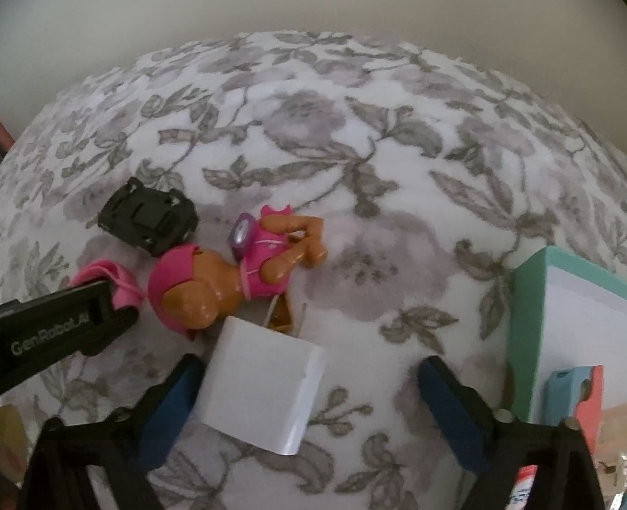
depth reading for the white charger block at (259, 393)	8.6 centimetres
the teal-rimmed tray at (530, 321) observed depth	9.3 centimetres
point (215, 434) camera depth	10.1 centimetres
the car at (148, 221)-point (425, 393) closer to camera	Point (425, 393)
